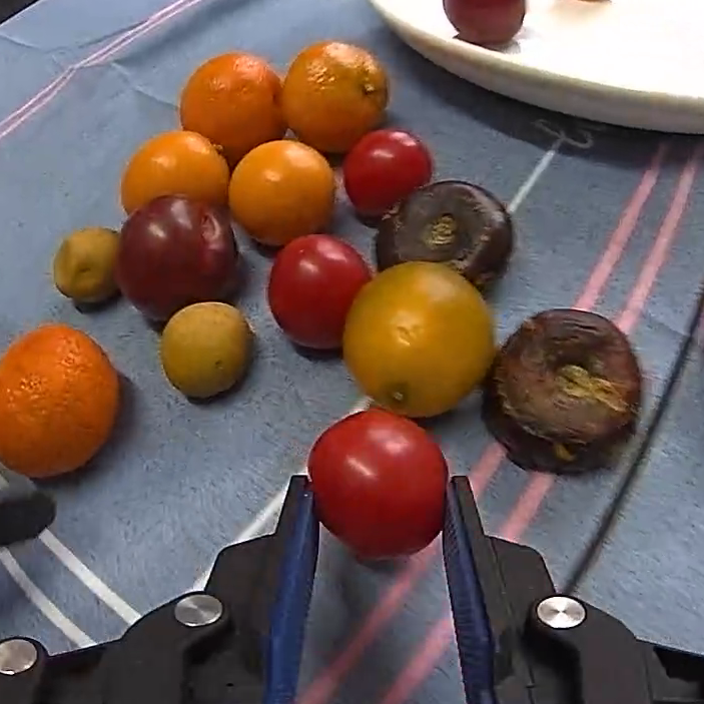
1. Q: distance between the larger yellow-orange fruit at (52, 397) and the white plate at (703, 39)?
about 32.3 cm
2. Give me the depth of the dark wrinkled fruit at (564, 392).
about 14.3 cm
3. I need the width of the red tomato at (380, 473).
about 2.6 cm
